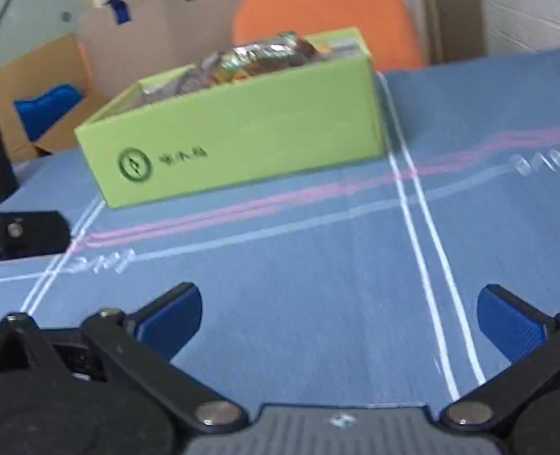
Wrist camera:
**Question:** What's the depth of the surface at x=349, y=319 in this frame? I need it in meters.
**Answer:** ~0.23 meters

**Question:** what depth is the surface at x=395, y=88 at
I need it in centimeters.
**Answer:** ~50 centimeters

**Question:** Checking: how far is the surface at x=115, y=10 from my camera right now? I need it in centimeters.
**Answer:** ~87 centimeters

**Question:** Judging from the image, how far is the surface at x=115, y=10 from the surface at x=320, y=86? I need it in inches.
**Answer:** ~31 inches

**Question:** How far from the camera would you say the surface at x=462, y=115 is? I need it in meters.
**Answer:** ~0.39 meters

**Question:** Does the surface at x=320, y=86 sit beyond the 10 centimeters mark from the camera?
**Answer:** yes

